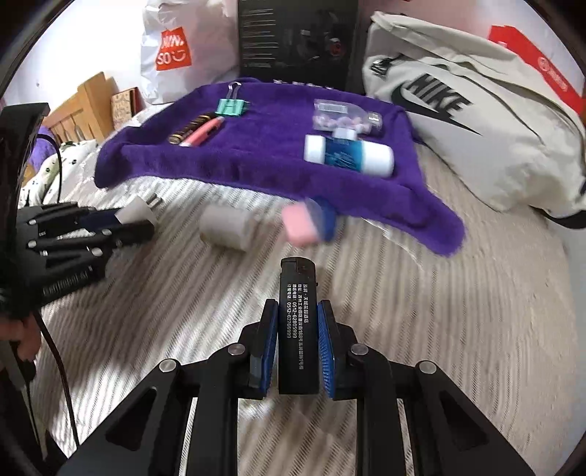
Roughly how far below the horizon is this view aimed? Around 54 degrees
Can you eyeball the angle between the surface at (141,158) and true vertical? Around 8 degrees
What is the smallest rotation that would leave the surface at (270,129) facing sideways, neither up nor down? Around 89 degrees
